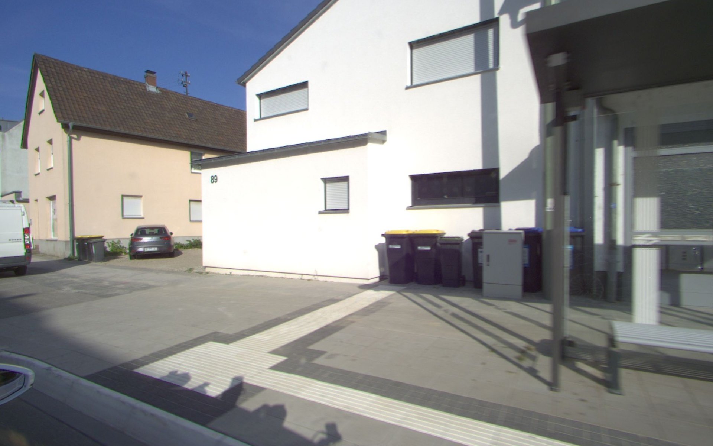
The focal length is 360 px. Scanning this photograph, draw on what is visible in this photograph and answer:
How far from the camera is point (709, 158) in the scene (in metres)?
4.98

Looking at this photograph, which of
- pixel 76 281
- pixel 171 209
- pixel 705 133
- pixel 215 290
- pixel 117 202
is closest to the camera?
pixel 705 133

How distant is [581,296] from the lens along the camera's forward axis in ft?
19.1

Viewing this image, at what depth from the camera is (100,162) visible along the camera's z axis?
1801 centimetres

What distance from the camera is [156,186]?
20.0 meters

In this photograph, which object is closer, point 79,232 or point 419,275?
point 419,275

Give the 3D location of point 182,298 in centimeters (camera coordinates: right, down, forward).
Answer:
(-335, 127, 701)

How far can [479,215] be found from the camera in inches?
291

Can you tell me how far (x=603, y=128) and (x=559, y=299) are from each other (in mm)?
2562

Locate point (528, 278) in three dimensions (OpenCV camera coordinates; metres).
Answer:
(2.92, 0.80, 6.19)

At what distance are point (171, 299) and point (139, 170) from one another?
1532 cm

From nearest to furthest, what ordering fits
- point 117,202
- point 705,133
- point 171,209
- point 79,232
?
point 705,133 → point 79,232 → point 117,202 → point 171,209

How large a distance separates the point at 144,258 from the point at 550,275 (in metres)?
16.0

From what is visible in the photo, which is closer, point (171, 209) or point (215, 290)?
point (215, 290)

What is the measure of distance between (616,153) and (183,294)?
8003 millimetres

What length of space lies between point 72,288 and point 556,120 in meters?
10.8

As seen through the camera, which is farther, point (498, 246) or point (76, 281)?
point (76, 281)

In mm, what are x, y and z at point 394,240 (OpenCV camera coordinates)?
(762, 209, 7432)

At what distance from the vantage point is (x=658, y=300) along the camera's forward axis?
315 centimetres

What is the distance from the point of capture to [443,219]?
25.5ft

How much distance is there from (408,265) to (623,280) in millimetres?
3578

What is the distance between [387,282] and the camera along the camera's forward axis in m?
7.80

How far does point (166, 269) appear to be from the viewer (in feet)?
37.6
